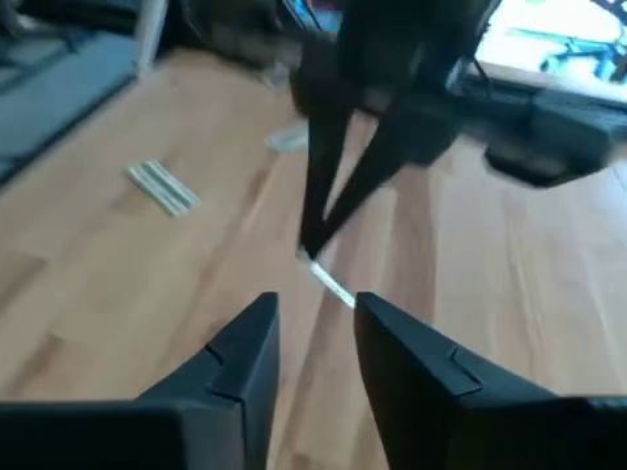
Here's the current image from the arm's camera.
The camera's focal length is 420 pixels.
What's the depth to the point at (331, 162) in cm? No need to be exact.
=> The point at (331, 162) has a depth from the camera of 19 cm.
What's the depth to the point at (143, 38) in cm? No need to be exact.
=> The point at (143, 38) has a depth from the camera of 55 cm.
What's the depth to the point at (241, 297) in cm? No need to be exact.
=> The point at (241, 297) has a depth from the camera of 33 cm.
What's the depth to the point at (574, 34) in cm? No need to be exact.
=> The point at (574, 34) has a depth from the camera of 313 cm.
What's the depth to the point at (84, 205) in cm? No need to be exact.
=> The point at (84, 205) has a depth from the camera of 38 cm.
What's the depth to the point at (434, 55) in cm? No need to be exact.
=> The point at (434, 55) has a depth from the camera of 18 cm.
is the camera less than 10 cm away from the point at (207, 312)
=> Nope
